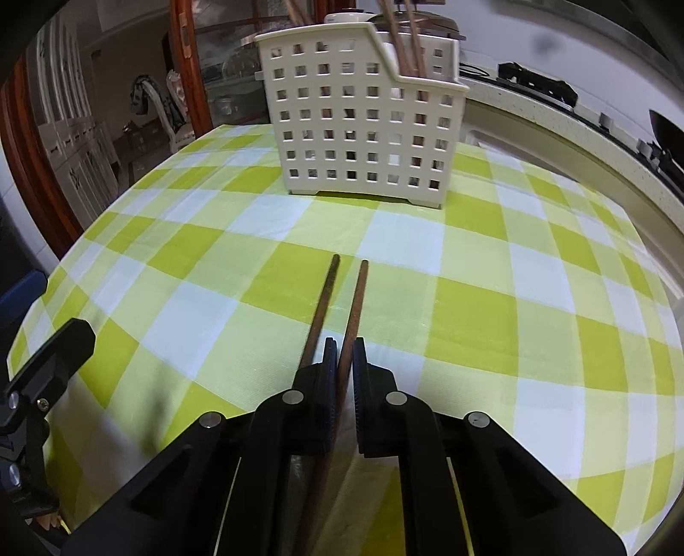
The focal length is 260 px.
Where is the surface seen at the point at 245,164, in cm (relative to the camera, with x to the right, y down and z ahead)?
(-12.3, -14.8, 29.0)

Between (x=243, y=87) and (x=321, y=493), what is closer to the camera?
(x=321, y=493)

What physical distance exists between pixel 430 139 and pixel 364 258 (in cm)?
10.0

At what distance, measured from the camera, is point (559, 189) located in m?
0.251

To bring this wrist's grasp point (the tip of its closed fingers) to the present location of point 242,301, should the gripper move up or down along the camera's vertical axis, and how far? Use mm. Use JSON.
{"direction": "up", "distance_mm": 25}

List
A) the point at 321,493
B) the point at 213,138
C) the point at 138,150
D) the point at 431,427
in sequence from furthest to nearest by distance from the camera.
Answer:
1. the point at 138,150
2. the point at 213,138
3. the point at 321,493
4. the point at 431,427

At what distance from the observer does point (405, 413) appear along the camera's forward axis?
72 mm

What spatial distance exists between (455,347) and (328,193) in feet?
0.553

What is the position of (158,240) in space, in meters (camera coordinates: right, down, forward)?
(-0.177, -0.041, 0.205)

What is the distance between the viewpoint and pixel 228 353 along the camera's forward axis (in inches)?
5.27

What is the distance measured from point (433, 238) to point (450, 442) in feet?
0.494

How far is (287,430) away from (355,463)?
2.03 inches

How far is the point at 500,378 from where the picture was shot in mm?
117

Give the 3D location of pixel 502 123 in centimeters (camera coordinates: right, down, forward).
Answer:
(29.0, -29.3, 35.4)

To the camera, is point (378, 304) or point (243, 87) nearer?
point (378, 304)

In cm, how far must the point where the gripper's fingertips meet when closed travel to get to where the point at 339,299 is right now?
3.7

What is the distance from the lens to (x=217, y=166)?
30.0 cm

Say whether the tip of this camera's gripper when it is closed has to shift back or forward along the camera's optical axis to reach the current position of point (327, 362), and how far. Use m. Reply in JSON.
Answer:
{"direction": "back", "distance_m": 0.029}

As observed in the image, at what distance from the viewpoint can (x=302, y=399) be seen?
0.078 meters

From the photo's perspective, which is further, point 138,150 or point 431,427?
point 138,150

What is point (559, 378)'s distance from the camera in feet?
0.360

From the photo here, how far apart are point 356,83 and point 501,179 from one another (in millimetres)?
208

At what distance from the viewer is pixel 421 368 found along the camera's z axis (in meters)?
0.125

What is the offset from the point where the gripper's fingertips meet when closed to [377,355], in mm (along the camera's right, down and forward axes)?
(16, 0, 2)

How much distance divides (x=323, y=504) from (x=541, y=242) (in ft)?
0.803

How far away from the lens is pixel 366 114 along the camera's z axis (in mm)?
159

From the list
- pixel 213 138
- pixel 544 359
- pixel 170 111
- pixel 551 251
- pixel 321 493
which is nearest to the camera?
pixel 321 493
